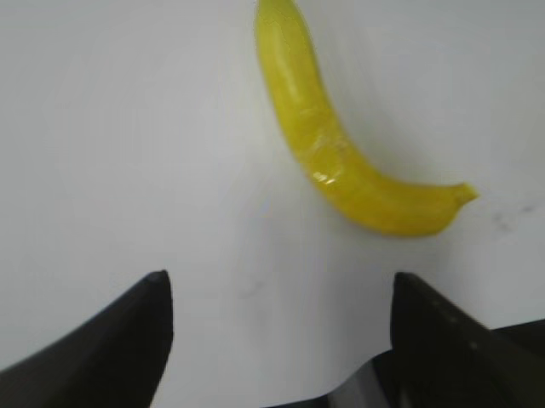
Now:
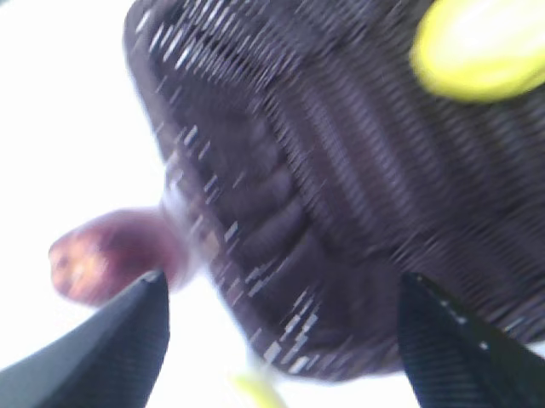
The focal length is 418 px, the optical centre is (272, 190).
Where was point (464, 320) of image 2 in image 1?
on the gripper
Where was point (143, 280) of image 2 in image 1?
on the gripper
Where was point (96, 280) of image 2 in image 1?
out of view
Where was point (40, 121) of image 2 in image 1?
out of view
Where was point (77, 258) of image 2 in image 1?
out of view
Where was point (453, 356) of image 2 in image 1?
on the gripper
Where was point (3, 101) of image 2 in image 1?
out of view
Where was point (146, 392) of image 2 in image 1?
on the gripper
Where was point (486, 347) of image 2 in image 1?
on the gripper
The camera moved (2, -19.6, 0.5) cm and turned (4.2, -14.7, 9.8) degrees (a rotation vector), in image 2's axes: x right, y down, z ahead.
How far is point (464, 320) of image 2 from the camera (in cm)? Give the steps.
Same point in image 1: it moves with the camera, so can't triangulate
Estimated depth ≈ 8.9 cm
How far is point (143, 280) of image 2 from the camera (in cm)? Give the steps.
Same point in image 1: it moves with the camera, so can't triangulate
Estimated depth ≈ 11.0 cm
